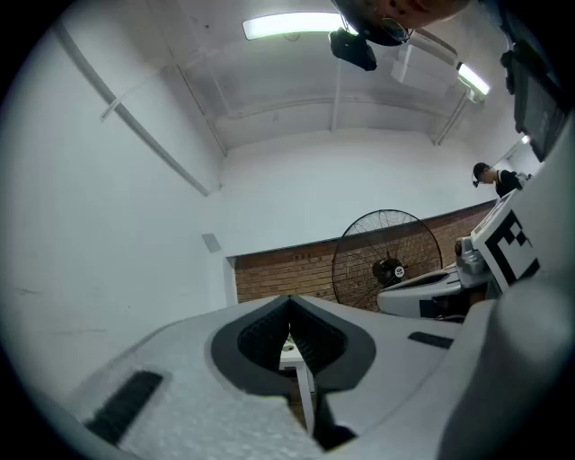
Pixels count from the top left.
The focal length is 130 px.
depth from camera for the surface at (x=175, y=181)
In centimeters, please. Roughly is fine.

99 cm

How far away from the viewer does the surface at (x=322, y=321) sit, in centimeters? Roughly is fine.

7 cm

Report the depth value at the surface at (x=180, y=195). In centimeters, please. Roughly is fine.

104 cm

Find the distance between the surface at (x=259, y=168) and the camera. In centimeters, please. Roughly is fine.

172 cm

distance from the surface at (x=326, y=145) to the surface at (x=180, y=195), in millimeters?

1922 mm

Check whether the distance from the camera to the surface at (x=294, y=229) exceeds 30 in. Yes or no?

Yes

